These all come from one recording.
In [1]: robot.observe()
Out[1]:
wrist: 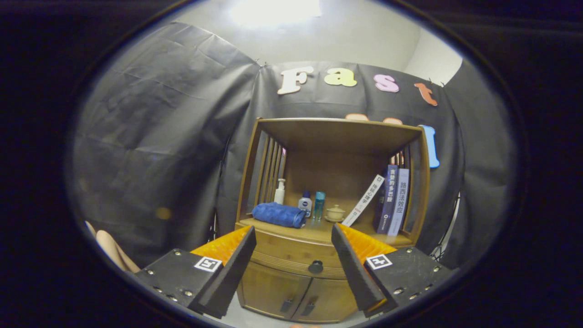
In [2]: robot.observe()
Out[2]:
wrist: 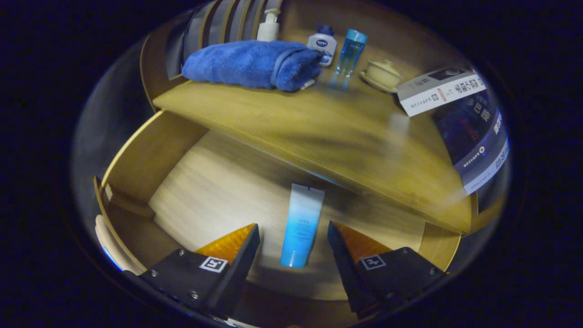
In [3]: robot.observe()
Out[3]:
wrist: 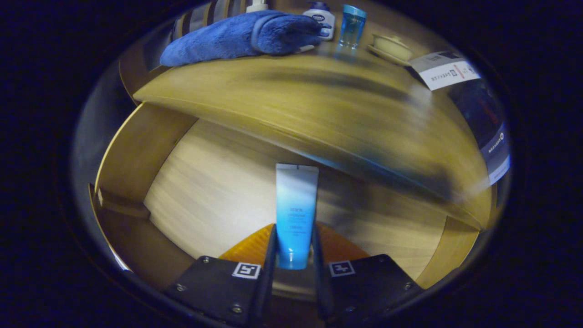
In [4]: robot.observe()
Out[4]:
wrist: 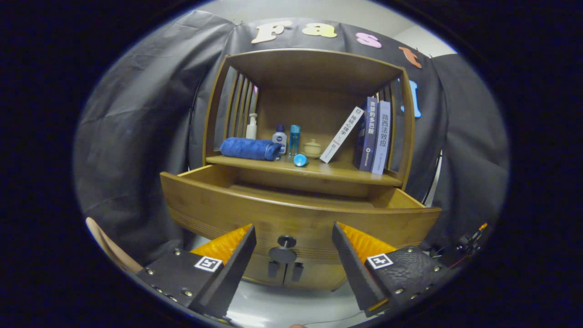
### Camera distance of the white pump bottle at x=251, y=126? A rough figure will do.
0.58 m

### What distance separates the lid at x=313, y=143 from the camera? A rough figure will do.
0.58 m

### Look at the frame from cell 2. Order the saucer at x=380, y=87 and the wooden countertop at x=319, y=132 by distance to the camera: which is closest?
the wooden countertop

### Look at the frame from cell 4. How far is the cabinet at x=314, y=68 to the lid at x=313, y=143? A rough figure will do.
0.34 m

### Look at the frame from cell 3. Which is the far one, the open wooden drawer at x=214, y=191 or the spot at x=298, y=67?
the open wooden drawer at x=214, y=191

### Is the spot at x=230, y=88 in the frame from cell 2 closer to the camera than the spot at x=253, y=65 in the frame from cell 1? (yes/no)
yes

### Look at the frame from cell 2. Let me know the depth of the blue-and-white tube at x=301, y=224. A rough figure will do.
0.16 m

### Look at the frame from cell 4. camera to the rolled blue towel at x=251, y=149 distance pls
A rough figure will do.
0.41 m

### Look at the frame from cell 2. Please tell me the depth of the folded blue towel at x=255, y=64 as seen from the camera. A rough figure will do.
0.10 m

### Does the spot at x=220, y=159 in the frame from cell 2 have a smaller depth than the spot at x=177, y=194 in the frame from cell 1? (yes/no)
yes

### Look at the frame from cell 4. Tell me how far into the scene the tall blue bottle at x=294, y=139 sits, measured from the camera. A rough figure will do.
0.59 m

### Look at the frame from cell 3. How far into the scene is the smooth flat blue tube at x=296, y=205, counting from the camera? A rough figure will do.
0.12 m

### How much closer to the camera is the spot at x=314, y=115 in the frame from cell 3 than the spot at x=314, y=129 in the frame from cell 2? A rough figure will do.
0.06 m

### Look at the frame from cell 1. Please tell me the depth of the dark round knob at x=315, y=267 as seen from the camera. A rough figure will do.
0.28 m

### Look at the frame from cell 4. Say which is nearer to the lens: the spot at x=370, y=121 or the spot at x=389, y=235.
the spot at x=389, y=235

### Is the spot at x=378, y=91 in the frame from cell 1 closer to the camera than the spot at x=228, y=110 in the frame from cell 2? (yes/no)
no

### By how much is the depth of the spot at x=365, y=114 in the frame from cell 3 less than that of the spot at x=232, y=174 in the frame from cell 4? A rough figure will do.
0.41 m

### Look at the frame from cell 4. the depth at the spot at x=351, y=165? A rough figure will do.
0.52 m

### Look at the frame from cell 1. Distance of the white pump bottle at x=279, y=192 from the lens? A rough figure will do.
0.67 m

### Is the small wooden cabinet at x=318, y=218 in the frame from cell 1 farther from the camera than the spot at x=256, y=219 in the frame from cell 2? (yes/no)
yes

